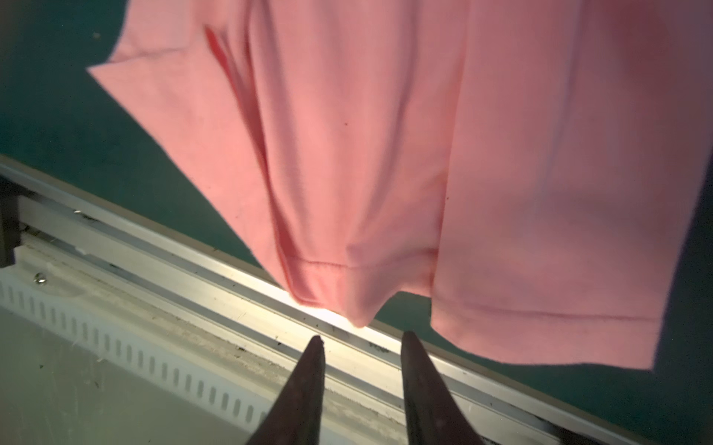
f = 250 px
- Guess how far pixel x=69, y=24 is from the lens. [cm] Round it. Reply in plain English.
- The distance from the camera to pixel x=69, y=24 is 15 centimeters.
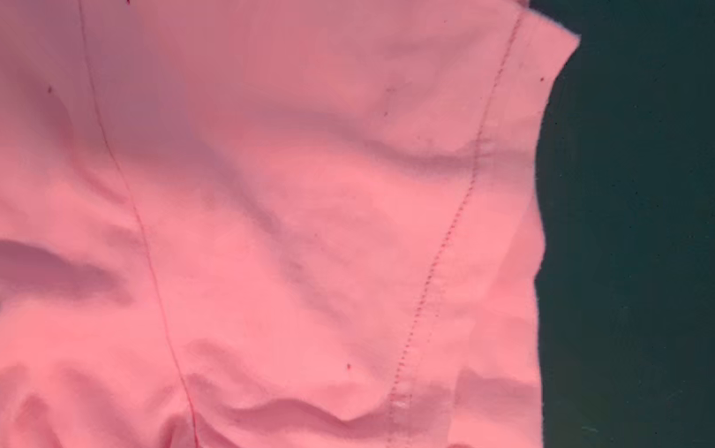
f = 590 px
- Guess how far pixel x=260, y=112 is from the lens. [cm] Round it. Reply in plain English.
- The distance from the camera to pixel x=260, y=112 is 19 centimeters.
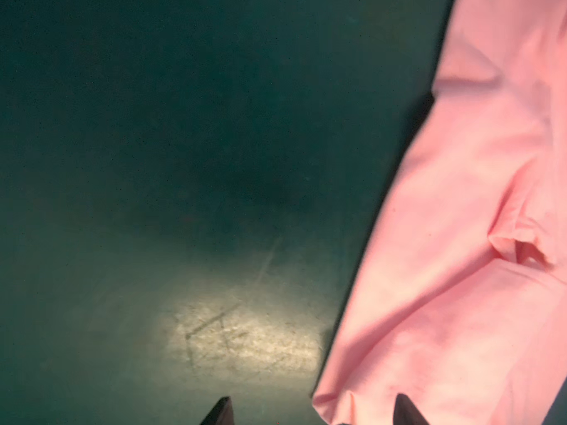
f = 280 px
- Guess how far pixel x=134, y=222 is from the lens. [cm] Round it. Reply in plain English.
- The distance from the camera to pixel x=134, y=222 is 14 centimeters.
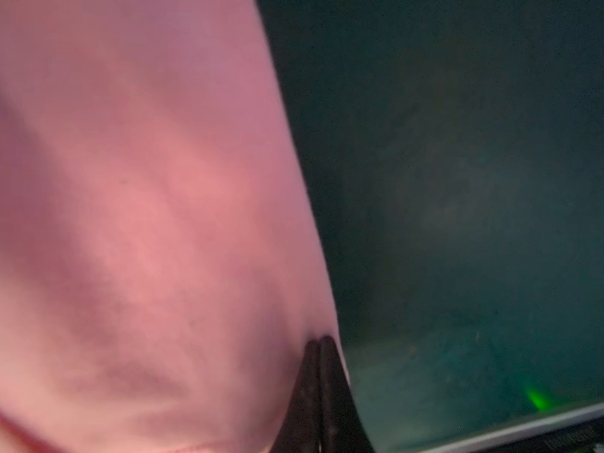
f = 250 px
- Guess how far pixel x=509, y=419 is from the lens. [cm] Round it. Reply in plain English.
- The distance from the camera to pixel x=509, y=419 is 13 centimeters.
